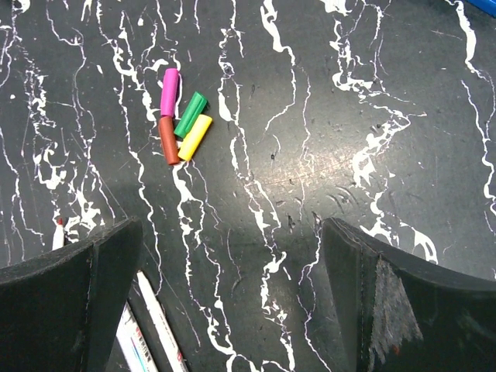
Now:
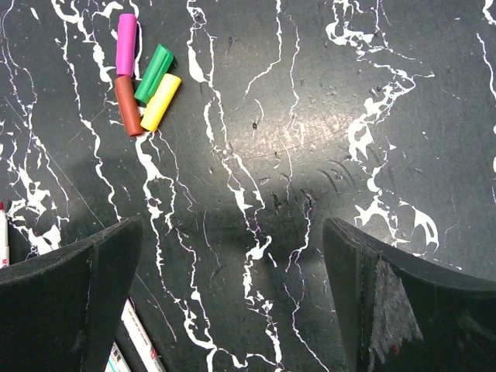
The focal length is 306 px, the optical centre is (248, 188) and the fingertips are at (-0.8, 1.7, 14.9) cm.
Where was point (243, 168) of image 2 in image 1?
[263, 192]
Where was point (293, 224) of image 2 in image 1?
[305, 241]
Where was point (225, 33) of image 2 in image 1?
[249, 82]
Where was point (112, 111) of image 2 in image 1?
[155, 144]
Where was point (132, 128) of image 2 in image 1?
[170, 158]
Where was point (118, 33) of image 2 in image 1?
[163, 83]
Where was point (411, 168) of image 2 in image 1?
[409, 193]
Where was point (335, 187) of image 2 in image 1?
[342, 209]
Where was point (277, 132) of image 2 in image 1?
[291, 162]
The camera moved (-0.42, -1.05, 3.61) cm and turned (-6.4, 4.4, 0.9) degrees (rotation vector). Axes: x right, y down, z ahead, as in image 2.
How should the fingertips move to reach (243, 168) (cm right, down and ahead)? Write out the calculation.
In image 1: (263, 192)
Lens distortion: small
Corrected for the turn = (263, 192) rotated by (6.4, -4.4, -0.9) degrees = (239, 158)
Shift in y = 158 - 168 = -10 px
Pixels from centre = 158 - 188 = -30 px
Depth = (focal length · move down - pixels from centre · move ahead) / shift = (306 · (-1.05) - (-30) · 3.61) / (-10) = (-321.3 - (-108.3)) / (-10) = -213 / (-10) = 21.3 cm
Right of the camera = (x - centre x) · depth / focal length = (243 - 248) · 21.3 / 306 = -0.3 cm
Down from the camera = (y - centre y) · depth / focal length = (168 - 188) · 21.3 / 306 = -1.4 cm
Offset = (right, down, depth) - fingertips = (-0.3, -1.4, 21.3) - (-0.8, 1.7, 14.9) = (0.5, -3.1, 6.4) cm
Between the fingers? no
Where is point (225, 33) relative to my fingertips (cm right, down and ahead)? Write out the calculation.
In image 1: (249, 82)
Lens distortion: small
Corrected for the turn = (249, 82) rotated by (6.4, -4.4, -0.9) degrees = (223, 42)
Shift in y = 42 - 33 = 9 px, too small to triangulate
Depth ≈ 21.3 cm
Right of the camera = (x - centre x) · depth / focal length = (225 - 248) · 21.3 / 306 = -1.6 cm
Down from the camera = (y - centre y) · depth / focal length = (33 - 188) · 21.3 / 306 = -10.8 cm
Offset = (right, down, depth) - fingertips = (-1.6, -10.8, 21.3) - (-0.8, 1.7, 14.9) = (-0.8, -12.5, 6.4) cm
Between the fingers? no
